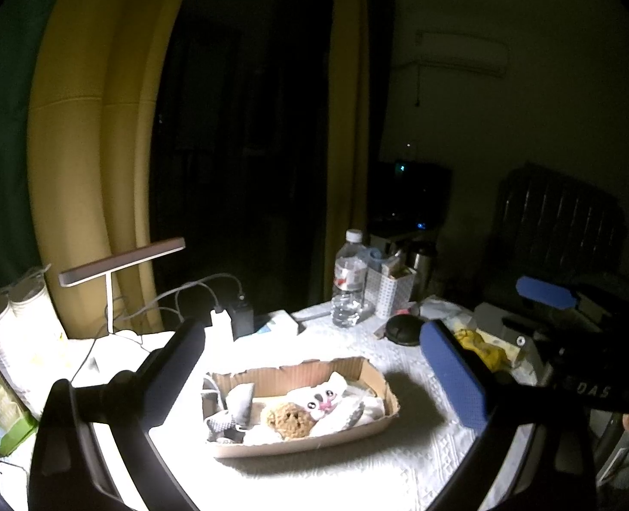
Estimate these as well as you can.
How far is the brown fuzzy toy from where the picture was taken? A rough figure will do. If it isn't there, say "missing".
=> Around 12 inches
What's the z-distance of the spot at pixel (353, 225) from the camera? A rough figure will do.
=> Around 49 inches
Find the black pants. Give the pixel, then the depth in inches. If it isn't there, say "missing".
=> missing
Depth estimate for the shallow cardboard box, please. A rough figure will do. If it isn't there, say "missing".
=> Around 16 inches
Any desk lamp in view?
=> Yes
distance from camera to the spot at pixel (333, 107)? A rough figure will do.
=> Around 38 inches
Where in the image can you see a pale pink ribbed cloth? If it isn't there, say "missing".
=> missing
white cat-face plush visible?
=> Yes
